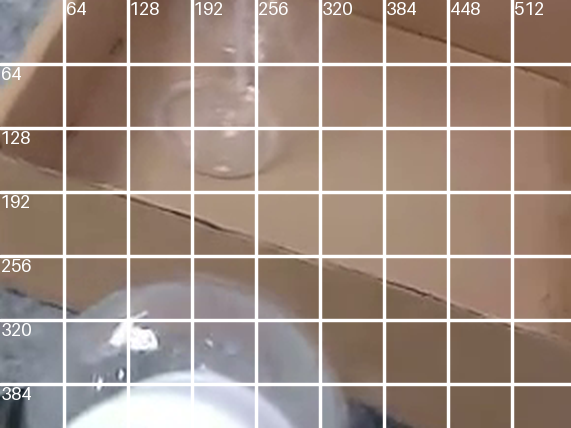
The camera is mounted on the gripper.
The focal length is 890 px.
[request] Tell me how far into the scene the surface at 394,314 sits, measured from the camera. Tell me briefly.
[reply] 19.0 cm, roughly.
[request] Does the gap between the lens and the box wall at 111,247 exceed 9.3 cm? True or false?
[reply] true
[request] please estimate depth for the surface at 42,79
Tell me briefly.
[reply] Somewhere near 19.9 cm.
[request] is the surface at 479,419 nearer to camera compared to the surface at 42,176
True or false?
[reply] false
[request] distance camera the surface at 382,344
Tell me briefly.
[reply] Around 19.9 cm.
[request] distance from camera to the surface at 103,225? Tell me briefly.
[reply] Maybe 18.7 cm.
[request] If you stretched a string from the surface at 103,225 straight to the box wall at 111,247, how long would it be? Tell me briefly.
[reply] It's about 0.7 cm.
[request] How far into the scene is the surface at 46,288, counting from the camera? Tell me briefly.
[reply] Approximately 21.4 cm.
